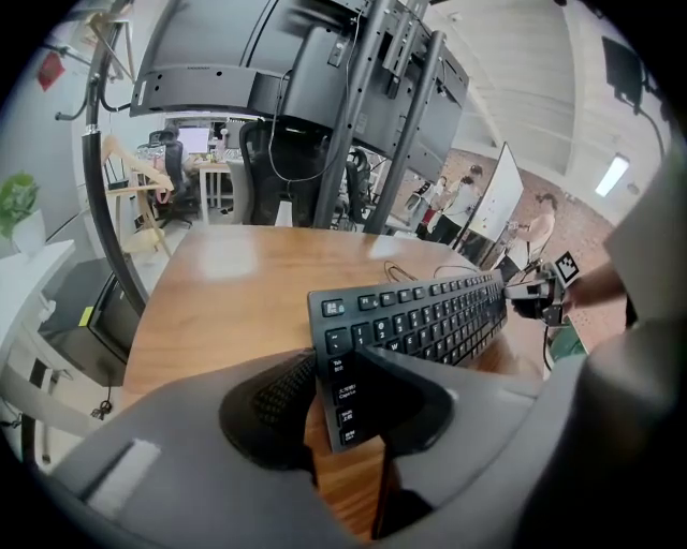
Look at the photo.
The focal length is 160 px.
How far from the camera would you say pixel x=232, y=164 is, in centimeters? roughly 65.1cm
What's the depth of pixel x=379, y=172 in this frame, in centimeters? roughly 296.9cm
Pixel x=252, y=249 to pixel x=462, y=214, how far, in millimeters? roughly 2506mm
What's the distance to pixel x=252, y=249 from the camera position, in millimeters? roughly 274mm
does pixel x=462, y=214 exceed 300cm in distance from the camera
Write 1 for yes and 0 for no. 0
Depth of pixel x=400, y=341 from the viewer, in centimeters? roughly 11.5cm
